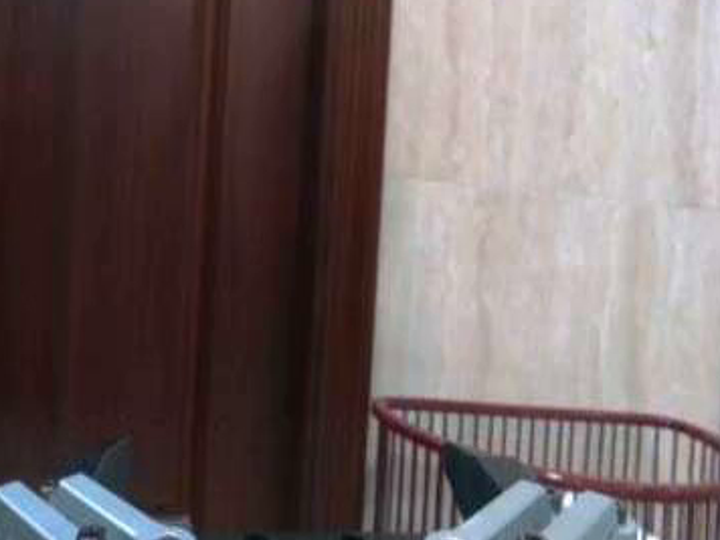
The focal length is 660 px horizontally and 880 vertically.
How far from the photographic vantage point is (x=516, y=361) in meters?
0.88

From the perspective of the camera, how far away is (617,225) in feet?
2.99

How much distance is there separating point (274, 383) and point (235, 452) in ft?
0.29

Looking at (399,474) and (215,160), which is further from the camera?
(215,160)

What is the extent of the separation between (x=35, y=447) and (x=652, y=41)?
0.91m

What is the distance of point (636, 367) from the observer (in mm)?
924

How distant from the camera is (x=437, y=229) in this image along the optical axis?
846mm

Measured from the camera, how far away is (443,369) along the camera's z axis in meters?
0.85

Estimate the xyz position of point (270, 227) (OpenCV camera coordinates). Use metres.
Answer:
(-0.124, -0.044, 0.892)

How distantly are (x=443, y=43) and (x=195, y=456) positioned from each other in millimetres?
522

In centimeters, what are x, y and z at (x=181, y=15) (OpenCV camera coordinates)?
(-23.8, -25.5, 84.6)

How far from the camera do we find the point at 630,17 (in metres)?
0.90

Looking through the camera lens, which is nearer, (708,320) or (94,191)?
(94,191)

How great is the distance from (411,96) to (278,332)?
29.5 cm

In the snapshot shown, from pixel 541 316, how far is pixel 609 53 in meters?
0.27

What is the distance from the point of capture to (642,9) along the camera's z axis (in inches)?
35.73

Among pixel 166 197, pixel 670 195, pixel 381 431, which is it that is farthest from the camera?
pixel 670 195

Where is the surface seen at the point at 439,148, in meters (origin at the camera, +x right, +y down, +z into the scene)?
(0.096, -0.114, 0.842)

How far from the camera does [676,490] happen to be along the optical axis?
0.63 metres

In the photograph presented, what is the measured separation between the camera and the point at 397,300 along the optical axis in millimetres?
836

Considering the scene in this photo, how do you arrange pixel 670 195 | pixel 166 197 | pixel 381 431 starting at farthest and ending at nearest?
pixel 670 195 > pixel 166 197 > pixel 381 431

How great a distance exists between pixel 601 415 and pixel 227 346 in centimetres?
47.3

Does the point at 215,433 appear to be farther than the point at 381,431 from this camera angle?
Yes
